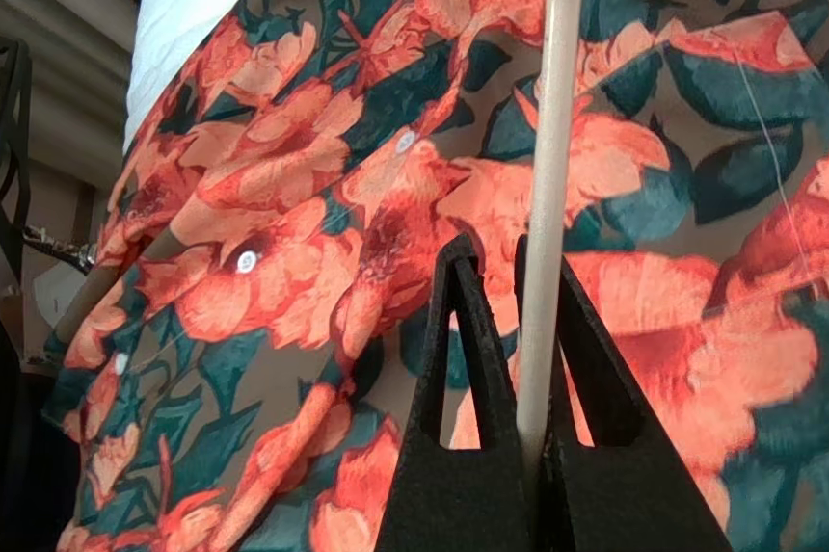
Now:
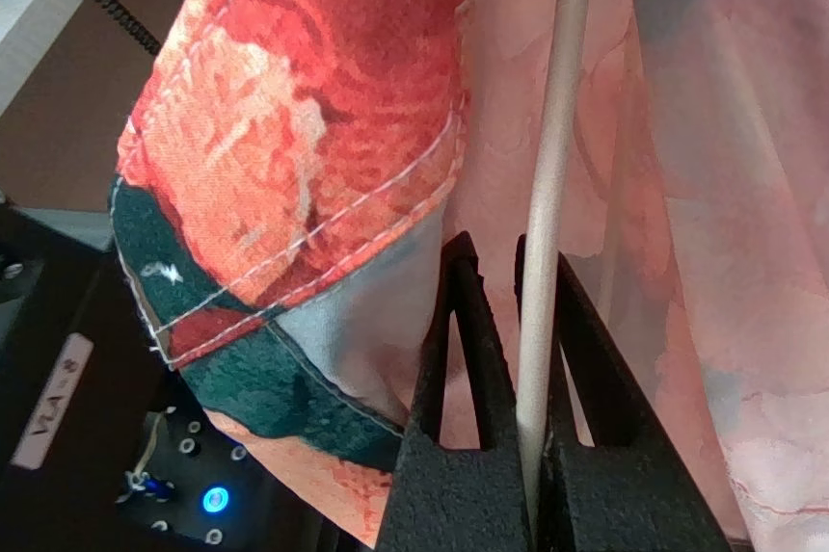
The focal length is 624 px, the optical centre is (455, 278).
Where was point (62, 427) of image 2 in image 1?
out of view
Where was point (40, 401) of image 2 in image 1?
out of view
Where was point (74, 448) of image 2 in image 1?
out of view
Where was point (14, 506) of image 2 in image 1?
out of view
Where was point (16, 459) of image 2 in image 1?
out of view
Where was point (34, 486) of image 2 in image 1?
out of view
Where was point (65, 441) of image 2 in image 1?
out of view
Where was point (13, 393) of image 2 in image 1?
out of view
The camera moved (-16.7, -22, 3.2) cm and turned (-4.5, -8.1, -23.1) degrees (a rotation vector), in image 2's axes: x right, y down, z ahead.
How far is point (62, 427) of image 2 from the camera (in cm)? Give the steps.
Same point in image 1: out of view, so can't triangulate
Depth by eye ≈ 19.6 cm
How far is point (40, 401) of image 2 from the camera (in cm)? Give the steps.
Same point in image 1: out of view, so can't triangulate
Depth by eye ≈ 18.9 cm
